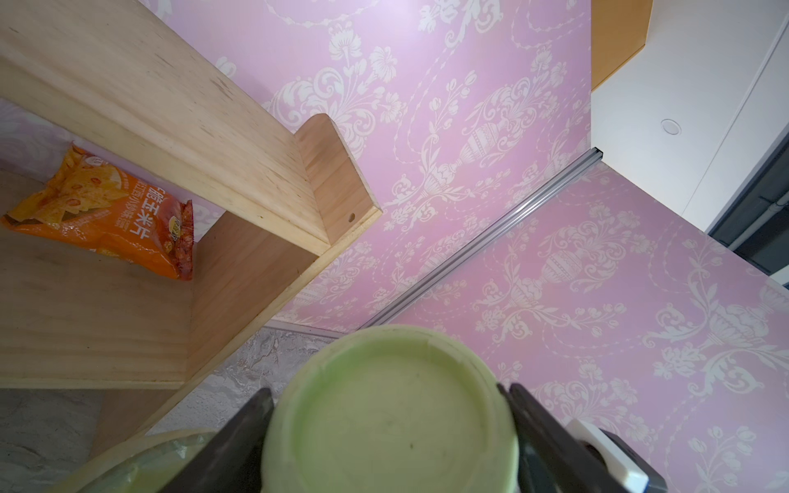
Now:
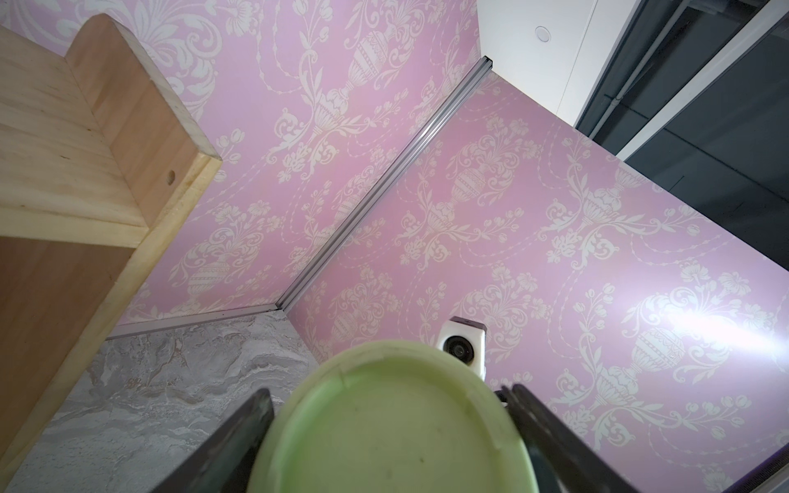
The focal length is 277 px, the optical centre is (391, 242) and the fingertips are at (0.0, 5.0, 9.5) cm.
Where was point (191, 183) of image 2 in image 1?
[362, 223]
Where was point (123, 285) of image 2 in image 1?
[302, 279]
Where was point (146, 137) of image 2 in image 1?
[339, 190]
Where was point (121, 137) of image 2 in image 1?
[322, 187]
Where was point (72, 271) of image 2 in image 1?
[273, 262]
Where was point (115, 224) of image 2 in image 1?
[317, 239]
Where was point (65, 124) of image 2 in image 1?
[297, 176]
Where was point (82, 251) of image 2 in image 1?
[283, 251]
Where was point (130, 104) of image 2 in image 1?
[332, 169]
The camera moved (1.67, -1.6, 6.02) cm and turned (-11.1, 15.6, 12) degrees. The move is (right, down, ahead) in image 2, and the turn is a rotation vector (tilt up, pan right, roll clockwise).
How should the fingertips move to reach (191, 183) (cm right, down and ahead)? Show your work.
In image 1: (362, 223)
Lens distortion: small
Without the rotation = (362, 223) rotated by (11.1, -15.6, -12) degrees = (270, 180)
Shift in x = 270 - 191 = 79 px
Pixels from centre = 270 - 391 = -121 px
Depth = (focal length * move right - pixels from centre * move ahead) / shift = (277 * 1.67 - (-121) * 6.02) / 79 = (462.59 - (-728.42)) / 79 = 1191.01 / 79 = 15.1 cm
Right of the camera ≈ -10.9 cm
Down from the camera ≈ -3.0 cm
Offset = (right, down, depth) - fingertips = (-10.9, -3.0, 15.1) - (0.0, 5.0, 9.5) = (-10.9, -8.0, 5.6) cm
Would closing now pinch that exact spot? no
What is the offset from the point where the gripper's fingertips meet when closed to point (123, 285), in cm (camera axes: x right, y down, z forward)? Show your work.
In image 1: (302, 279)
Lens distortion: small
Without the rotation = (302, 279) rotated by (11.1, -15.6, -12) degrees = (216, 255)
Shift in x = 216 - 123 = 93 px
Pixels from centre = 216 - 391 = -175 px
Depth = (focal length * move right - pixels from centre * move ahead) / shift = (277 * 1.67 - (-175) * 6.02) / 93 = (462.59 - (-1053.5)) / 93 = 1516.09 / 93 = 16.3 cm
Right of the camera = (x - centre x) * depth / focal length = (123 - 391) * 16.3 / 277 = -15.8 cm
Down from the camera = (y - centre y) * depth / focal length = (285 - 242) * 16.3 / 277 = 2.5 cm
Offset = (right, down, depth) - fingertips = (-15.8, 2.5, 16.3) - (0.0, 5.0, 9.5) = (-15.8, -2.5, 6.8) cm
Would closing now pinch that exact spot? no
